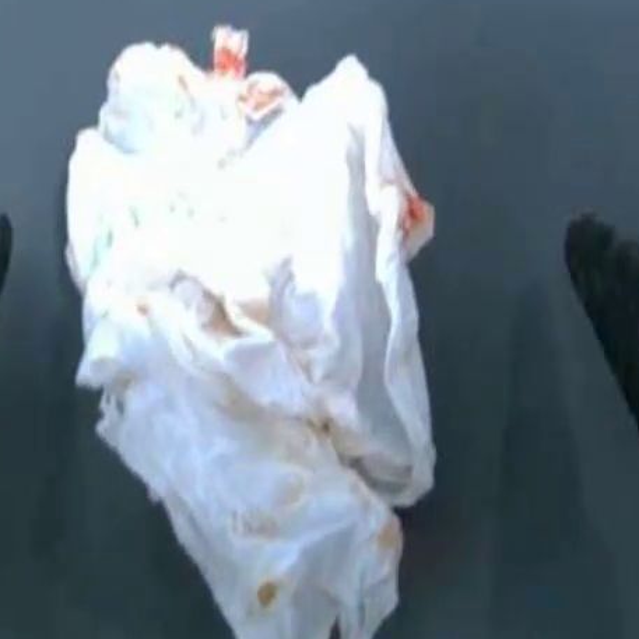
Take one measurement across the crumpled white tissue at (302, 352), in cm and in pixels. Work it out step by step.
Physical size ≈ 4.9 cm
Endpoints: (82, 355), (421, 351)
Size in the image = √((421 - 82)² + (355 - 351)²) = 339 px
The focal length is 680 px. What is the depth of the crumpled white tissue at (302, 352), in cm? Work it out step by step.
Depth = focal length × physical size / size in the image = 680 × 4.9 / 339 = 9.8 cm
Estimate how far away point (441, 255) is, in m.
0.13
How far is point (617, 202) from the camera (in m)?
0.14
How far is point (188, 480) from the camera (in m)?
0.09
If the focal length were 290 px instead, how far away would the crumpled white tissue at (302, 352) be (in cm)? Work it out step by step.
Depth = focal length × physical size / size in the image = 290 × 4.9 / 339 = 4.2 cm
